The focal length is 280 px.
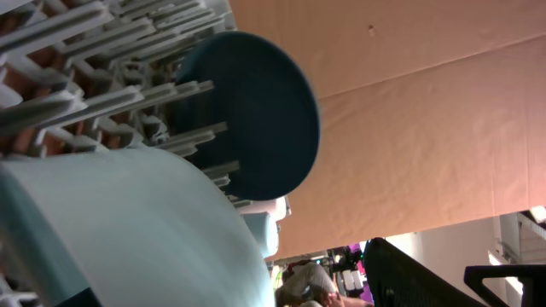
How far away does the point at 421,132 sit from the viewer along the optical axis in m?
0.646

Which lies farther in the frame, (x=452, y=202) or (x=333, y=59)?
(x=452, y=202)

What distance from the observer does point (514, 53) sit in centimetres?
57.3

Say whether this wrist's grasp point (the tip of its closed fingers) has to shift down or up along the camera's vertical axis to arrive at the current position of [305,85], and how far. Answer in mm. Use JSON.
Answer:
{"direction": "up", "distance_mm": 101}

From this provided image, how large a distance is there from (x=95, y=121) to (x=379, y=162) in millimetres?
604

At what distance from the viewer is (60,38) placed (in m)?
0.185

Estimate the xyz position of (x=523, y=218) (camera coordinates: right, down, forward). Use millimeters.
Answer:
(2730, 711, 3013)

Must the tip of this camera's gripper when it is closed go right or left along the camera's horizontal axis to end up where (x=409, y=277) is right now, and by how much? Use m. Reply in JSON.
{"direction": "right", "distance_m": 0.034}

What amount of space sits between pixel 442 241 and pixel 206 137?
3.967m

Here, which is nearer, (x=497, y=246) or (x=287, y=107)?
(x=287, y=107)

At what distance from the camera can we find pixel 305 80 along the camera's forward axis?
271 mm

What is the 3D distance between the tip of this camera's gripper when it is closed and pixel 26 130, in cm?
20.4

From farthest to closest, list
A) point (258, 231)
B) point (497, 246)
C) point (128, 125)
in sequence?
point (497, 246) → point (258, 231) → point (128, 125)

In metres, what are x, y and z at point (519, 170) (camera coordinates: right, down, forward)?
(0.577, 0.040, 0.647)

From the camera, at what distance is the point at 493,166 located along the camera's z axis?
650 millimetres

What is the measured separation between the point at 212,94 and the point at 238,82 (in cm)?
4.5

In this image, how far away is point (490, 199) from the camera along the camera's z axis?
678 mm

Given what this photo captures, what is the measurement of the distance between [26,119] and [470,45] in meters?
0.727

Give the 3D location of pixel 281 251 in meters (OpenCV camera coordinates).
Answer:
(0.020, 0.278, 0.793)

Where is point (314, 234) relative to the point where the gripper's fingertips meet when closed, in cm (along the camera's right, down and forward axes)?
(11.0, 18.7, 66.8)

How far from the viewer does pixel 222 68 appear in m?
0.322

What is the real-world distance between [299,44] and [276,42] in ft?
0.164

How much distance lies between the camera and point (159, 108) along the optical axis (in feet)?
1.148

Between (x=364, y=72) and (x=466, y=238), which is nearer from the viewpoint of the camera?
(x=364, y=72)

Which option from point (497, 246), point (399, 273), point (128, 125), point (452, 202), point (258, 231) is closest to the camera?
point (399, 273)

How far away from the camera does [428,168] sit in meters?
0.670

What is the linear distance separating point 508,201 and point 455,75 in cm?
34.8
